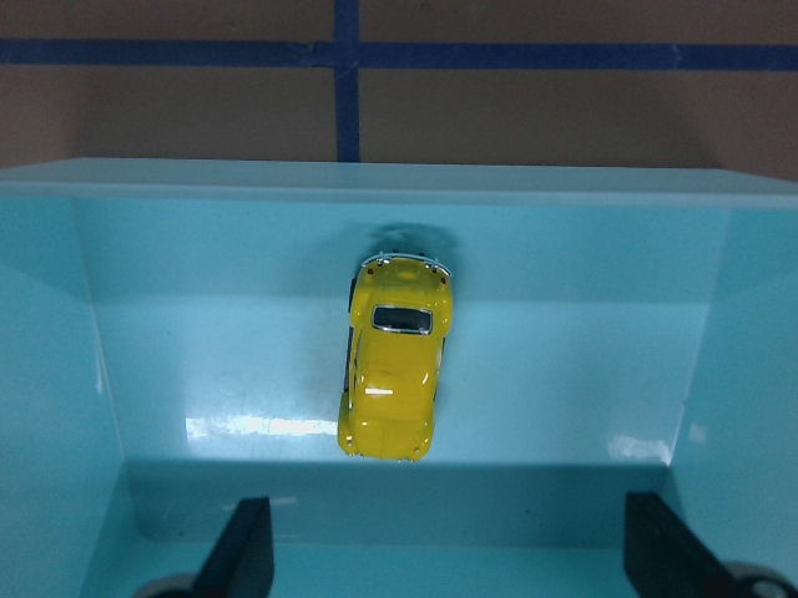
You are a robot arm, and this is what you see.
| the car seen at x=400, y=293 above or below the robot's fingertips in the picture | above |
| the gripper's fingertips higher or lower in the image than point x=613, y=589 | higher |
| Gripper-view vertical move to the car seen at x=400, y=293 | up |
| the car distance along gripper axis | 95 millimetres |
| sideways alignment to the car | 13 millimetres to the left |
